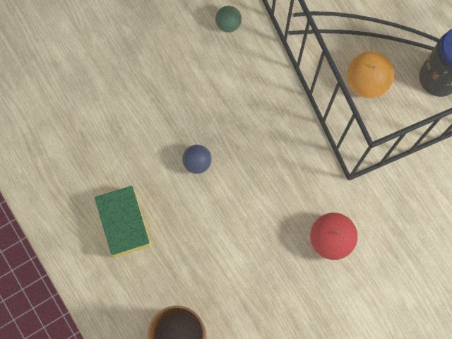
> Let me know the depth of the ball at (196, 159).
1: 1.28 meters 2: 0.84 meters
1
> What's the z-distance of the sponge at (122, 221) from the camera?
1: 0.64 meters 2: 1.27 meters
2
> What depth would a depth sensor at the camera report for the point at (225, 53)?
1: 1.36 meters 2: 2.31 meters
1
> In the actual world, the point at (349, 241) is how far from the ball at (196, 159)?
1: 0.25 meters 2: 0.12 meters
1
> How far off is the point at (171, 320) from the sponge at (122, 221)?
1: 0.16 meters 2: 0.02 meters 3: 0.08 meters 4: 0.04 meters
1
> What is the distance between the camera and the point at (215, 262)?
1: 0.79 meters 2: 1.29 meters
2
> depth of the point at (349, 241)
1: 2.05 meters 2: 1.24 meters 3: 0.75 meters
2
